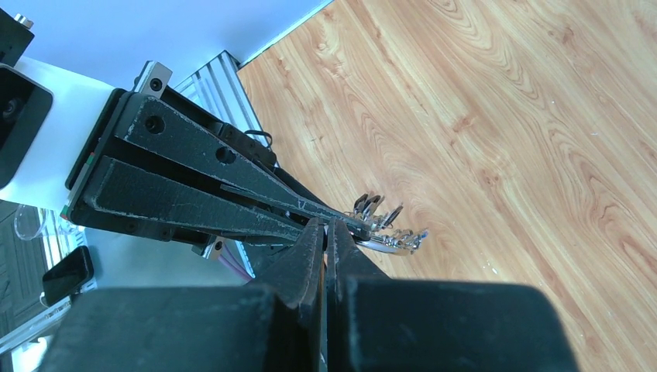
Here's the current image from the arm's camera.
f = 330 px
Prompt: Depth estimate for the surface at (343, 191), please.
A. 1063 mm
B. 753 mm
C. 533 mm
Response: C

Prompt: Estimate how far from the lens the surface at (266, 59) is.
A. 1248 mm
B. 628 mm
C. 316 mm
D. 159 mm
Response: B

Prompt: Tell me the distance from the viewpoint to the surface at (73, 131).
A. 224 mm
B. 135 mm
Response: B

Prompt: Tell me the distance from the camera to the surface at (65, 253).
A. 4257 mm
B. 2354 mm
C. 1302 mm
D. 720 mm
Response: D

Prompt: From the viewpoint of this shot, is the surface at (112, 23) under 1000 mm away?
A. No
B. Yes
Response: B

